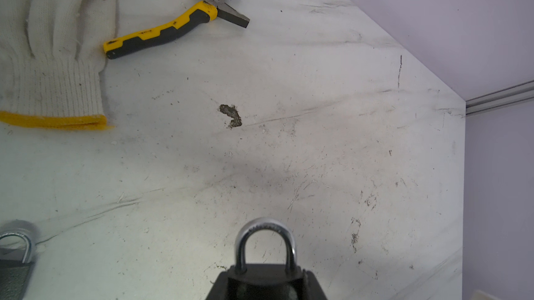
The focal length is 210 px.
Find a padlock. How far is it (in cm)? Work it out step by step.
Pixel: (265, 286)
Edges: (228, 280), (302, 280)
Span in pixels = 302 − 228 = 74 px
Physical span ≈ 3.0 cm
Depth = focal length × physical span / span in pixels = 210 × 3.0 / 74 = 8.5 cm
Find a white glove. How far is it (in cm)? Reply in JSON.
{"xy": [50, 26], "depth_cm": 17.0}
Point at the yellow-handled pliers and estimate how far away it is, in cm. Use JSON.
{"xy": [212, 8], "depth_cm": 23.3}
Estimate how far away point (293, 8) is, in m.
0.308
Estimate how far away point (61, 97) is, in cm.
17.4
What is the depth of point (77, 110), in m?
0.179
